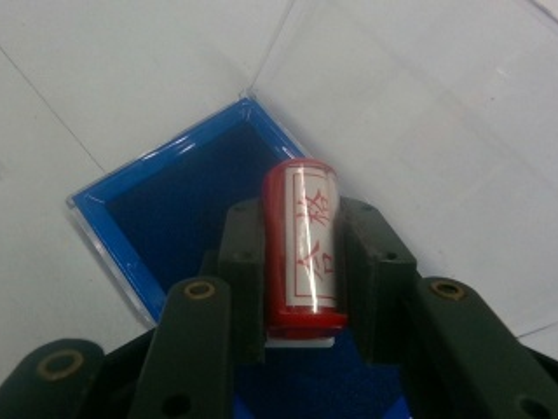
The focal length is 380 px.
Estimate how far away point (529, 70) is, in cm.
21.6
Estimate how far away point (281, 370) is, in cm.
12.4
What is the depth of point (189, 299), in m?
0.067
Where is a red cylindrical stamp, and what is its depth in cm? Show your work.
Pixel: (300, 198)
Edges: (297, 159), (307, 337)
Span in the image = sqrt((307 - 297)^2 + (337 - 159)^2) = 178 px
Actual span: about 4.3 cm
Distance = focal length * actual span / span in the image = 380 * 4.3 / 178 = 9.2 cm
